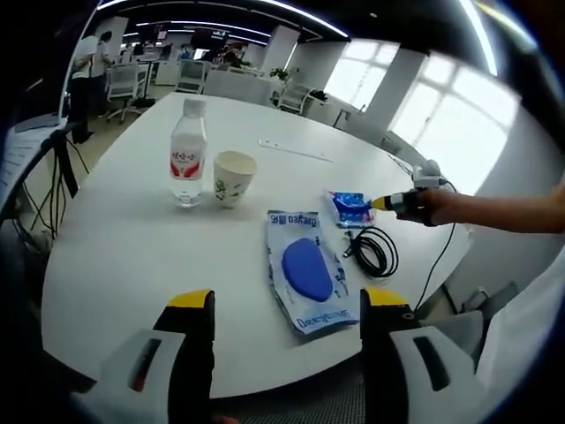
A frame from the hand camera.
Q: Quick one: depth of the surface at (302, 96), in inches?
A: approx. 117.5 in
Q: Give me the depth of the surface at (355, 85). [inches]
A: approx. 121.7 in
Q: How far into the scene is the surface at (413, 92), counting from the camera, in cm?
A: approx. 200.6 cm
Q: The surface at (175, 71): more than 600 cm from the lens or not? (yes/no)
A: no
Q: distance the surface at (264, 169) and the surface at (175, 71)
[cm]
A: approx. 545.6 cm
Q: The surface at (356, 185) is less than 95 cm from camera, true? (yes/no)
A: yes
